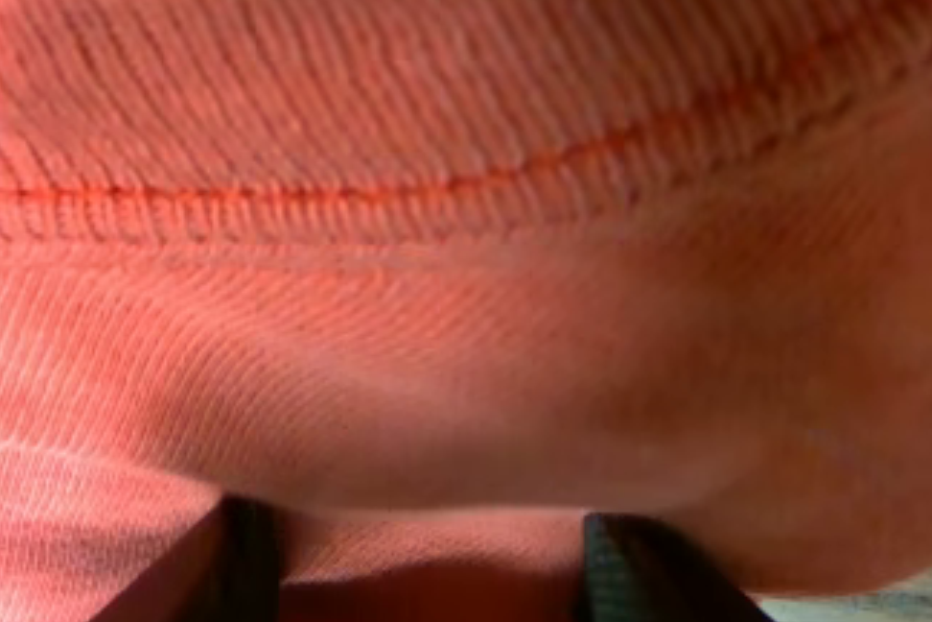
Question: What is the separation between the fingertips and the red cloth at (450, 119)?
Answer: roughly 5.2 cm

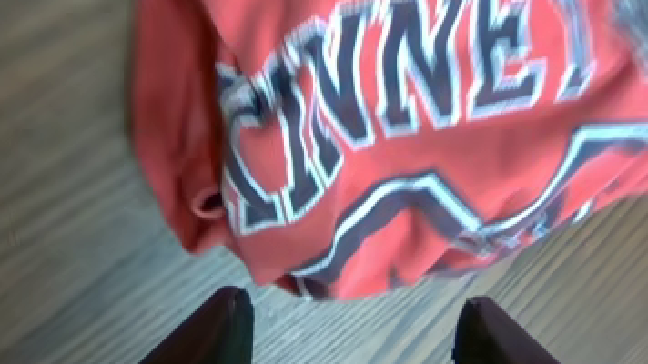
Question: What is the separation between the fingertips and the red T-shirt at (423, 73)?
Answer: roughly 6.9 cm

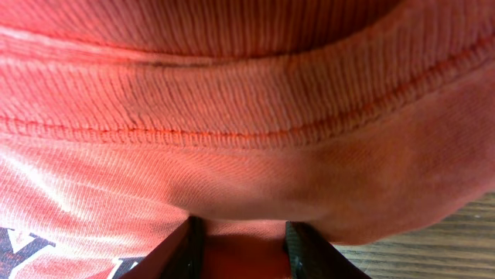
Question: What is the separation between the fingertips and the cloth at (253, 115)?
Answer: roughly 5.2 cm

